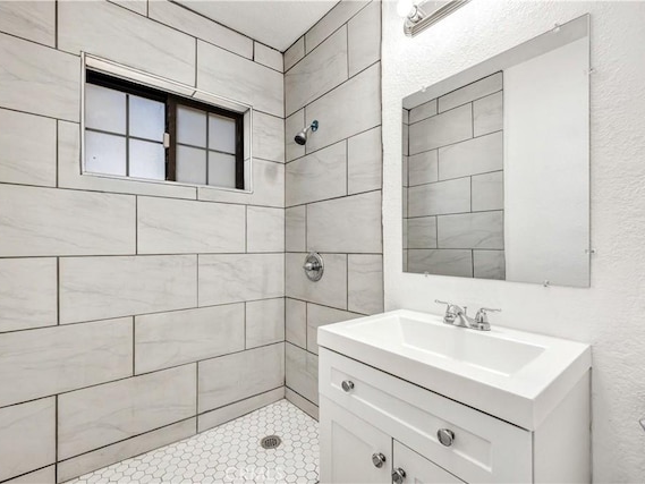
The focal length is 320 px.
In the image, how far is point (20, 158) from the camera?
128cm

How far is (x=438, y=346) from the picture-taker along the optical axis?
3.93 feet

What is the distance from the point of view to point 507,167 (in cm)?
115

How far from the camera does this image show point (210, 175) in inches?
77.3

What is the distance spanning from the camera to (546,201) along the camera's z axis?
3.45 ft

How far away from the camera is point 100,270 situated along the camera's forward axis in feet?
4.79

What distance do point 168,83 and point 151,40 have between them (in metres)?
0.21

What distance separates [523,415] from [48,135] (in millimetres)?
1930

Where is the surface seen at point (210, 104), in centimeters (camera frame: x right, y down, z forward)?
(-70, -86, 195)

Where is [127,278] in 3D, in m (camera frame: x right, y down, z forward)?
(-0.97, 0.18, 1.53)

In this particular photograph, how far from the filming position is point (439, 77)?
4.34 ft

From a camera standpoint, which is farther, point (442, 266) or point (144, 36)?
point (144, 36)

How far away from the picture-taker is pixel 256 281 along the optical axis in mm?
2001

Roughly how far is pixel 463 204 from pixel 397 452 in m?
0.90

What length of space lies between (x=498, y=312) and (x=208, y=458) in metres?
1.51

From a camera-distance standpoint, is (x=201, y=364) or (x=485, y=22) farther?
(x=201, y=364)

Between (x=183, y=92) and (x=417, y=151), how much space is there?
135cm

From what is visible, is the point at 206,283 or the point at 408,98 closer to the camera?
the point at 408,98

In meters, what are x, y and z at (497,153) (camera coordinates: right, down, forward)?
(0.63, -0.32, 1.18)

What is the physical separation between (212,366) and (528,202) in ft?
5.69

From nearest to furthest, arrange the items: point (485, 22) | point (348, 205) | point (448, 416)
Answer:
point (448, 416), point (485, 22), point (348, 205)

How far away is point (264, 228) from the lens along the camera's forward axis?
6.70 feet

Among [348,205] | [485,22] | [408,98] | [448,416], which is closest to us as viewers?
[448,416]
